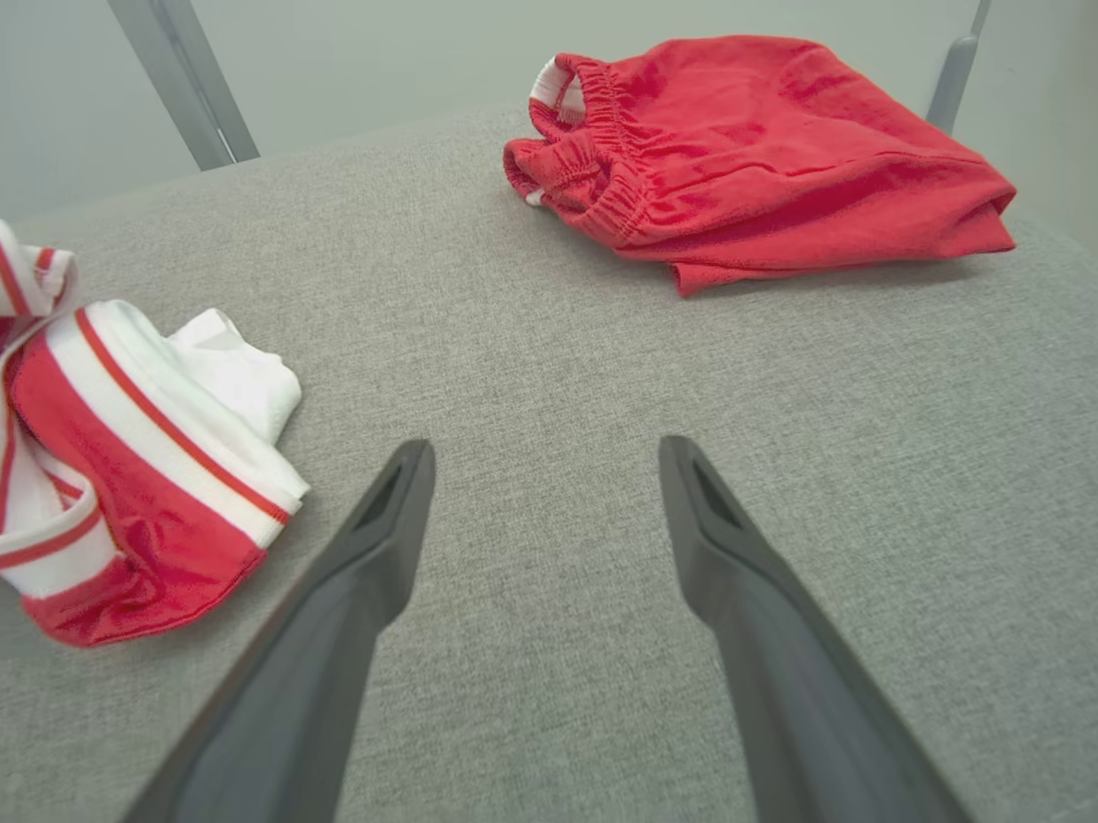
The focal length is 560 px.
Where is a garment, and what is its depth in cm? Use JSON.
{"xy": [726, 158], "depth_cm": 21.7}
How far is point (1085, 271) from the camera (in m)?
0.22
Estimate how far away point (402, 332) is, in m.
0.23
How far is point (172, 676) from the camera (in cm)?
15.3
